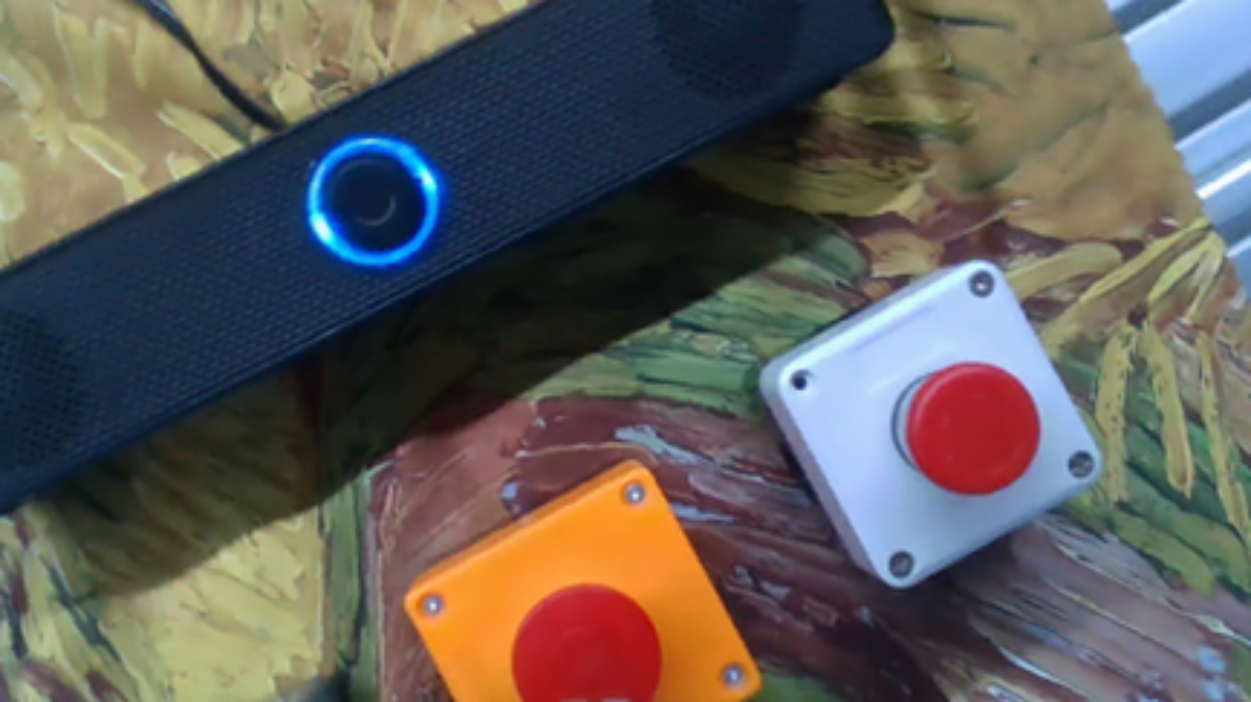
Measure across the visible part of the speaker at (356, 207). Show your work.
Actual size ≈ 5.7 cm
Edge pixels: (312, 119), (403, 300)
Size in the image = √((403 - 312)² + (300 - 119)²) = 203 px
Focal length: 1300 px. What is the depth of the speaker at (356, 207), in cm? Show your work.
Distance = focal length × actual size / size in the image = 1300 × 5.7 / 203 = 36.5 cm
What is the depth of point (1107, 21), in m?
0.438
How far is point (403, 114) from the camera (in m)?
0.368
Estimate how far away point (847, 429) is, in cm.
36.5
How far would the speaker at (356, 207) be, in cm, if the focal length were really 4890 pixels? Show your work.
Distance = focal length × actual size / size in the image = 4890 × 5.7 / 203 = 137.3 cm
